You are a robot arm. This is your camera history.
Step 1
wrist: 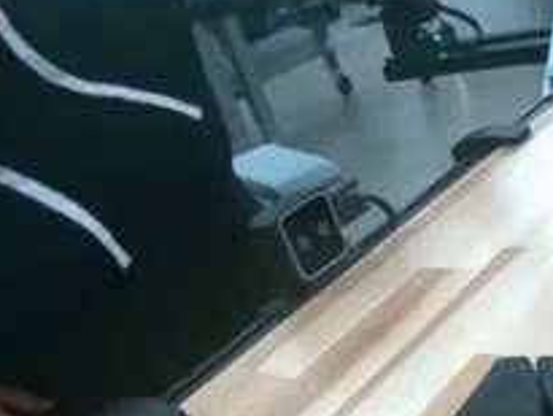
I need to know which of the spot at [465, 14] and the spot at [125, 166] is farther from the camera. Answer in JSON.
{"value": "spot at [465, 14]"}
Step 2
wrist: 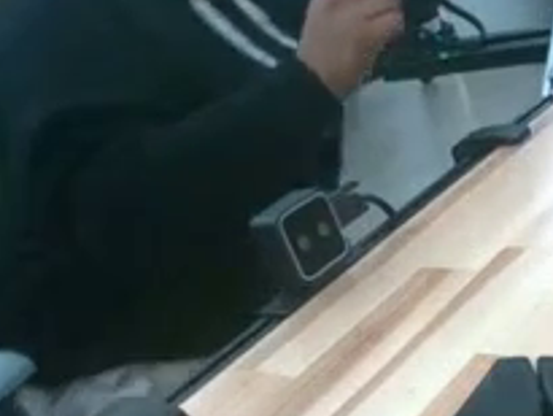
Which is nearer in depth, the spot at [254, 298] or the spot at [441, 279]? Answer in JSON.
{"value": "spot at [441, 279]"}
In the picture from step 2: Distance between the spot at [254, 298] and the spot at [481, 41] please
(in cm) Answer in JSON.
{"value_cm": 51.1}
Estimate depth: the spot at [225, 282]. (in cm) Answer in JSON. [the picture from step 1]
{"value_cm": 56.6}
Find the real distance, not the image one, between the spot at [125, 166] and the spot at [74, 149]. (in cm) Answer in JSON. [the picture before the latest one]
{"value_cm": 3.0}
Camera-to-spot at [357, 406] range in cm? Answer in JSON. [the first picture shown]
{"value_cm": 39.2}
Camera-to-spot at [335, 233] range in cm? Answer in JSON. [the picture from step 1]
{"value_cm": 53.2}
